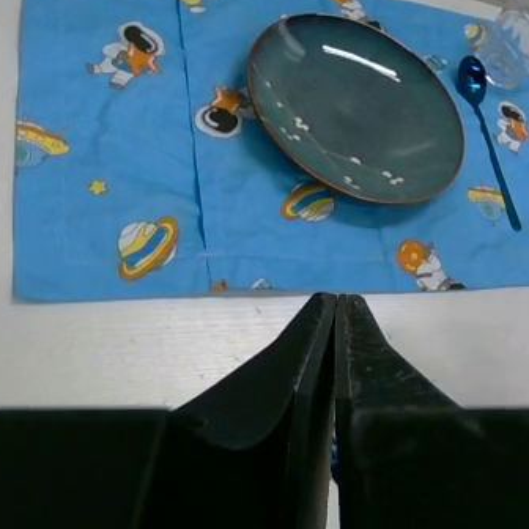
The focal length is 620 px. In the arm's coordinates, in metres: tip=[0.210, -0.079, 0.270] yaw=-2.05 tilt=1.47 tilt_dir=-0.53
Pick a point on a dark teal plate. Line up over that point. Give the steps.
Dark teal plate: pixel (356, 109)
Going straight down, the gripper lands at: (153, 491)
Error right in the picture ≈ 0.125 m
Error up in the picture ≈ 0.343 m
Picture right, in the arm's axes = (cos(yaw), sin(yaw)) = (cos(-2.05), sin(-2.05)) = (-0.461, -0.887)
Picture up, in the arm's axes = (-sin(yaw), cos(yaw)) = (0.887, -0.461)
Move = error right · picture right + error up · picture up = 0.125 · (-0.461, -0.887) + 0.343 · (0.887, -0.461) = (0.247, -0.269) m
New position = tip + move = (0.210, -0.079) + (0.247, -0.269) = (0.457, -0.348) m
Distance to move = √(0.247² + (-0.269)²) = 0.365 m
Lined up already (within 0.02 m)? 0.365 ≥ 0.02, so no
